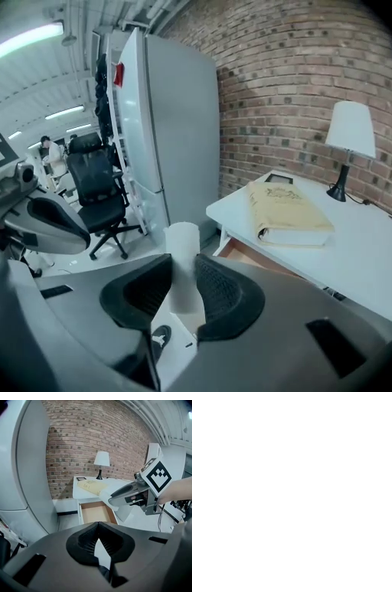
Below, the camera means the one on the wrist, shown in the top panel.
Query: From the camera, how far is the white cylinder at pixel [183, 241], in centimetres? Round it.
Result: 11
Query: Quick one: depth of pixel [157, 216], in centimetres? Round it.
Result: 72
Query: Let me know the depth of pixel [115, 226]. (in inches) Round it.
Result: 44
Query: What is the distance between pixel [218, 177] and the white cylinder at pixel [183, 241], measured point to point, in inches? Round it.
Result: 34
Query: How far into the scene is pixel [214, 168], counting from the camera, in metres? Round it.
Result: 0.86
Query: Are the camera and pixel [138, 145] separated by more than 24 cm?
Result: yes
